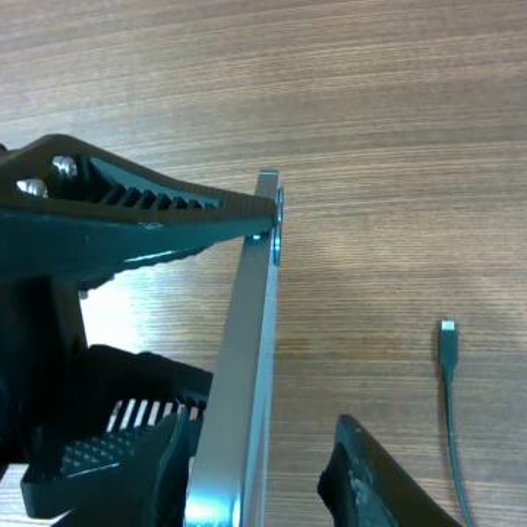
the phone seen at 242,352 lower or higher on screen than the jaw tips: higher
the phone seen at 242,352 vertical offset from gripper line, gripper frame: up by 1.4 centimeters
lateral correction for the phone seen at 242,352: left by 0.4 centimeters
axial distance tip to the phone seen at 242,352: 0.8 centimeters
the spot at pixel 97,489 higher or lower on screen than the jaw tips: lower
